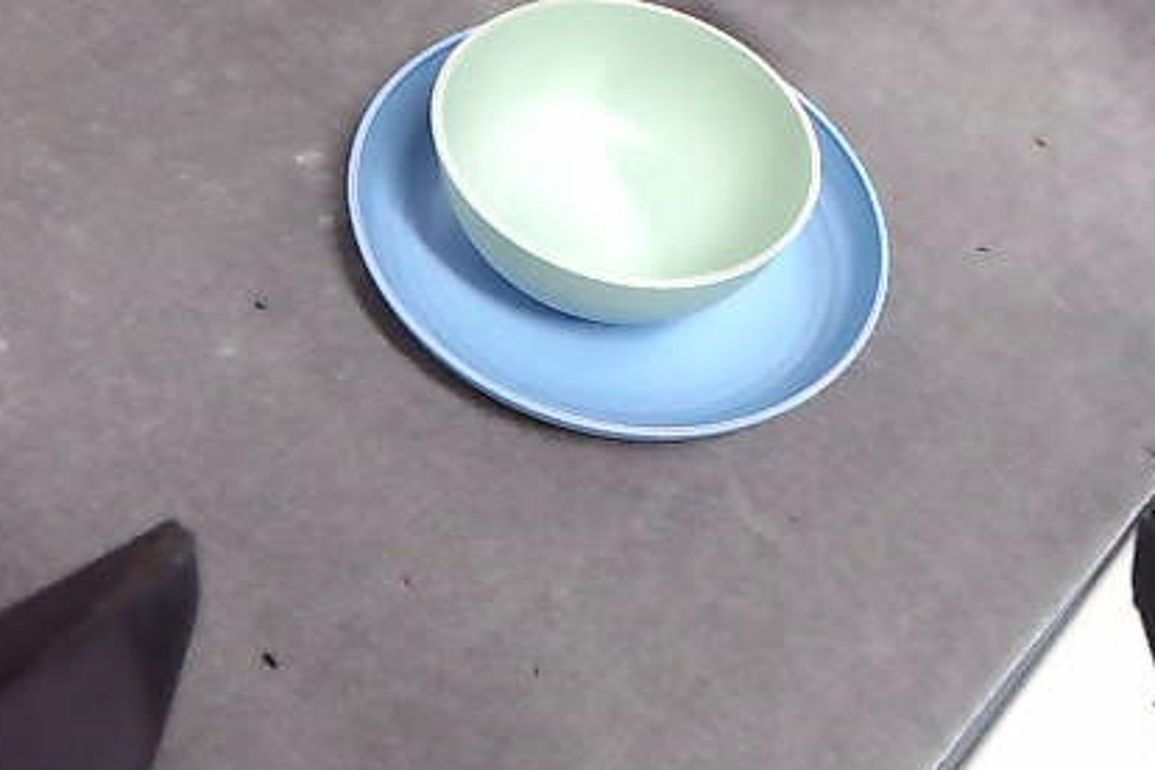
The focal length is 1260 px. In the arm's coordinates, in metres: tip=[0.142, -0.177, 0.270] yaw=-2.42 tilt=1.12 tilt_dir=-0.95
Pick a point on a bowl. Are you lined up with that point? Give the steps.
Bowl: at (620, 152)
Going straight down, the gripper lands: below the picture
Error right in the picture ≈ 0.024 m
Error up in the picture ≈ 0.306 m
Picture right, in the arm's axes = (cos(yaw), sin(yaw)) = (cos(-2.42), sin(-2.42)) = (-0.751, -0.661)
Picture up, in the arm's axes = (-sin(yaw), cos(yaw)) = (0.661, -0.751)
Move = error right × picture right + error up × picture up = 0.024 × (-0.751, -0.661) + 0.306 × (0.661, -0.751) = (0.184, -0.246) m
Goal = tip + move = (0.142, -0.177) + (0.184, -0.246) = (0.326, -0.423) m
Distance to move = √(0.184² + (-0.246)²) = 0.307 m
Lined up (within 0.02 m)? 0.307 ≥ 0.02, so no
